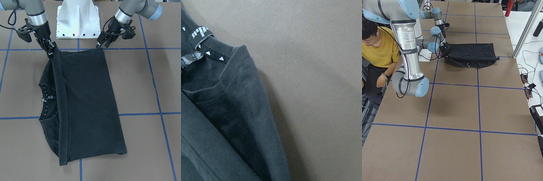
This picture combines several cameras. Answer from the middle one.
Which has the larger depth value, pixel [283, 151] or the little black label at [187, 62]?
little black label at [187, 62]
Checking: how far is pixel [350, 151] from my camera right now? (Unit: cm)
21.9
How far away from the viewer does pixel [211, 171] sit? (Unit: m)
0.200
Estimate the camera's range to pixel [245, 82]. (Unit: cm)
23.1
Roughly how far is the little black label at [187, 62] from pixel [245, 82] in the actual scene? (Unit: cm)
9.4
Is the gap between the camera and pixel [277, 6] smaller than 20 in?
yes
